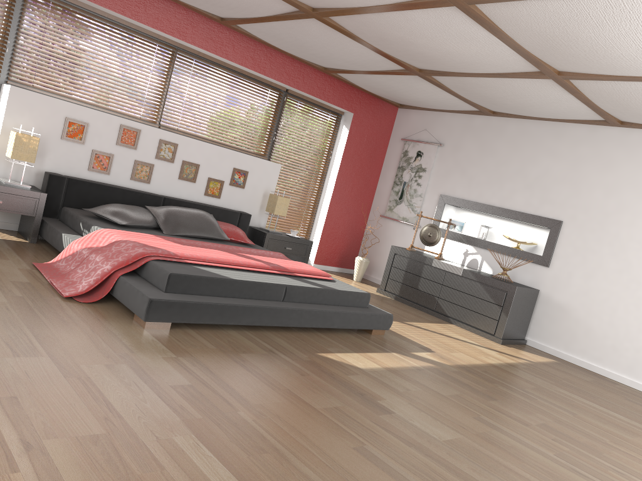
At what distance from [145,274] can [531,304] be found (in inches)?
161

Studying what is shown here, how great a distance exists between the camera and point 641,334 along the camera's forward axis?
5198mm

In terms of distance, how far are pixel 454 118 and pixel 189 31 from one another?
11.1ft

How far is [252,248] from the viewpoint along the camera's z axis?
503cm

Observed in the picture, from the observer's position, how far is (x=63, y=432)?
1.89m

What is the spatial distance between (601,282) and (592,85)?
6.85 feet

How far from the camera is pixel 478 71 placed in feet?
15.7

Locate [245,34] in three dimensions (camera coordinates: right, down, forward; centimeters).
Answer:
(-77, -211, 569)

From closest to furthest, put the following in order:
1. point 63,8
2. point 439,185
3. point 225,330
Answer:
point 225,330
point 63,8
point 439,185

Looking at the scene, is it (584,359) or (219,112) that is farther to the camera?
(219,112)

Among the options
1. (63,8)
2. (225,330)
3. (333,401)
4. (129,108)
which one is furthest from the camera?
(129,108)

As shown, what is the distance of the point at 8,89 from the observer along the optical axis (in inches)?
181

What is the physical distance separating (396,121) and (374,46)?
2919 millimetres

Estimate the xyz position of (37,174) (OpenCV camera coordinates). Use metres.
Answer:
(-2.47, -0.58, 4.85)

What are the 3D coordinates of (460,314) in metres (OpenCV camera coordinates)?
(1.50, 0.80, 5.97)

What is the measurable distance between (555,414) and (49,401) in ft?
10.0

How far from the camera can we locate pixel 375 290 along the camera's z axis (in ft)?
22.8

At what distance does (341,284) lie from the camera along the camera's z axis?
15.3ft

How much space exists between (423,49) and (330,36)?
35.6 inches

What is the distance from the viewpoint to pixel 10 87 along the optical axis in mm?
4568

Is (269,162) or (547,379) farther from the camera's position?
(269,162)

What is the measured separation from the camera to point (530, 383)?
4298 mm

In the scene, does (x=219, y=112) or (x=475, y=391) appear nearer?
(x=475, y=391)
